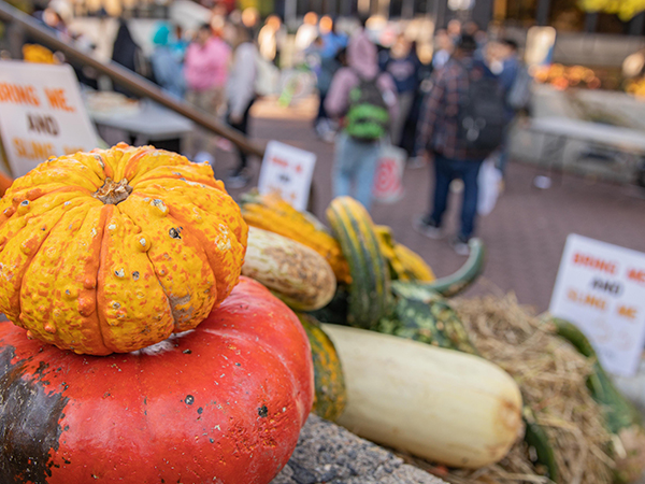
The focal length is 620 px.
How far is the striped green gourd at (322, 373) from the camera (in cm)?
188.3
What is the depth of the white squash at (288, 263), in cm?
183.8
